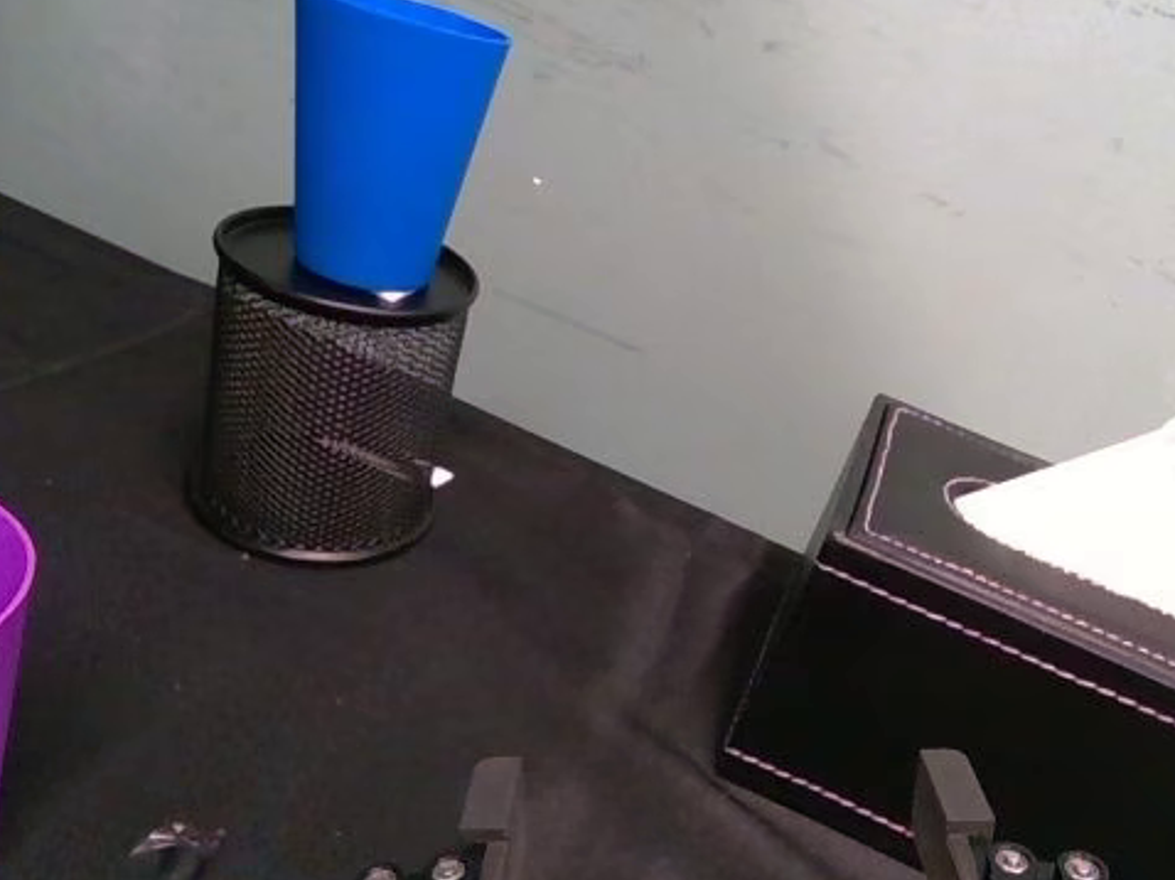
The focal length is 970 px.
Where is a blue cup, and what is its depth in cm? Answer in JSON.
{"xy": [396, 72], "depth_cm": 26.6}
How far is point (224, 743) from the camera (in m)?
0.258
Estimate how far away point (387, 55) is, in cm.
26.3
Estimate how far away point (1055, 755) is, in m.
0.268
